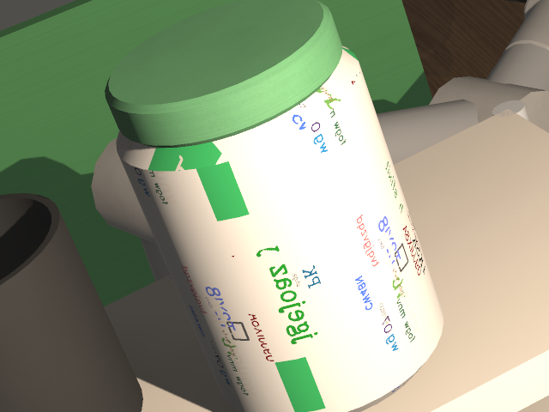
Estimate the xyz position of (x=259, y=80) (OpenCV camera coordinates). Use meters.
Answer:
(-0.004, -0.037, 0.442)

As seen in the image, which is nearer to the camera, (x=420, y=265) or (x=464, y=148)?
(x=420, y=265)

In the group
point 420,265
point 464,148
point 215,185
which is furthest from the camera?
point 464,148

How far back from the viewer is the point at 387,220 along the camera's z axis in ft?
1.571

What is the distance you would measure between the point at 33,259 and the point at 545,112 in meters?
0.635

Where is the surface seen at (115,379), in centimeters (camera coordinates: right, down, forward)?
(-5.5, 6.0, 52.6)

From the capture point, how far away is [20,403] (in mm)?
500

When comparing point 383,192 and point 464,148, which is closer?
point 383,192

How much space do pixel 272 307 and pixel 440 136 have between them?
1.942 ft

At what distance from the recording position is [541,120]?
1061 mm

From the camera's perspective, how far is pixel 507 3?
4.013 meters

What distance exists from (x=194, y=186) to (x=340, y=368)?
7.9cm

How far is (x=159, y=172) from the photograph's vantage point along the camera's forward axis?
1.499 ft

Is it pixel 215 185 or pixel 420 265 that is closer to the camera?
pixel 215 185

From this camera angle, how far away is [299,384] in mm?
485

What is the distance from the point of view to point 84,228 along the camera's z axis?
1.520 m

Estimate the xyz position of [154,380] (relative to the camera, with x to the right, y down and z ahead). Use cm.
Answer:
(-4.4, 6.4, 55.5)

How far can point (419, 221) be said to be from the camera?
1.939 feet

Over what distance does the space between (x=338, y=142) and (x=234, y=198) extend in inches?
1.41

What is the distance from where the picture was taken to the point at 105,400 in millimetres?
520

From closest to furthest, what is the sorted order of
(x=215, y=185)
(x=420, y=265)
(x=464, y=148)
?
(x=215, y=185), (x=420, y=265), (x=464, y=148)

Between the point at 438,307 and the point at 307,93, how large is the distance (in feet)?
0.336

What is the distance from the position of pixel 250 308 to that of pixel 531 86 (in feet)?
2.147
